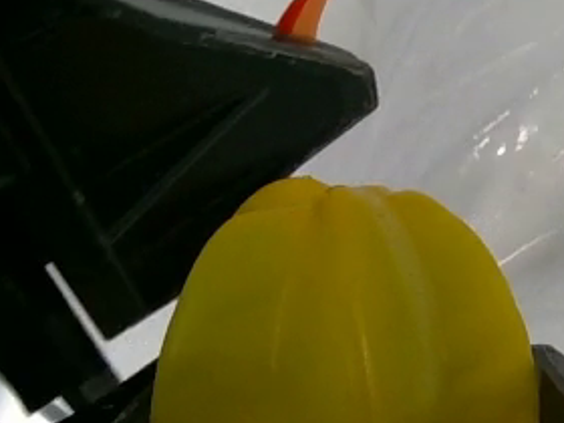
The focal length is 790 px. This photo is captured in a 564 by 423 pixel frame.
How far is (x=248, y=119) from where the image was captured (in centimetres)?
17.4

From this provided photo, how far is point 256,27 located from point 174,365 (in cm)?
9.2

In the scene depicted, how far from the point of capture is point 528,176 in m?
0.35

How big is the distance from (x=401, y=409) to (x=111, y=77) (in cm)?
8.3

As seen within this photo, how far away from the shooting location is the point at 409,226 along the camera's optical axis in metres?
0.12

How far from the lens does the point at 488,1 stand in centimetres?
36.4

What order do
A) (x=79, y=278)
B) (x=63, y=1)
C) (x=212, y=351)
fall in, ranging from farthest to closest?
(x=79, y=278), (x=63, y=1), (x=212, y=351)

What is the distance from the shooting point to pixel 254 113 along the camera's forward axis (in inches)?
6.87

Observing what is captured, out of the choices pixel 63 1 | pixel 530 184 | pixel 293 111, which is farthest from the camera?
pixel 530 184

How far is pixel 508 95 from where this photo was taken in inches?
14.12

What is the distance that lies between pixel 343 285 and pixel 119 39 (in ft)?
0.22

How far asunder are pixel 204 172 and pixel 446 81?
22.4 cm

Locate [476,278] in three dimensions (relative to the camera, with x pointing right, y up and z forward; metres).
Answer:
(0.030, -0.010, 0.118)

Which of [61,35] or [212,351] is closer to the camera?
[212,351]

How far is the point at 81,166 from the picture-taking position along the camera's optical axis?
0.15 meters

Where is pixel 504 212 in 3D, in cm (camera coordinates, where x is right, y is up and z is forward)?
(10.3, 0.0, 35.7)

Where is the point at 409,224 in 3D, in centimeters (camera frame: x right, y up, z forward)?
(1.9, -0.2, 11.7)

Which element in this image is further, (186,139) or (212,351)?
(186,139)

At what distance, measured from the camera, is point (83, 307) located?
0.16m

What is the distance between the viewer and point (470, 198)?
362 mm

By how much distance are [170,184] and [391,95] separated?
9.04 inches

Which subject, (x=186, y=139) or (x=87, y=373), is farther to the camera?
(x=186, y=139)

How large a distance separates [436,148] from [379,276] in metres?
0.27
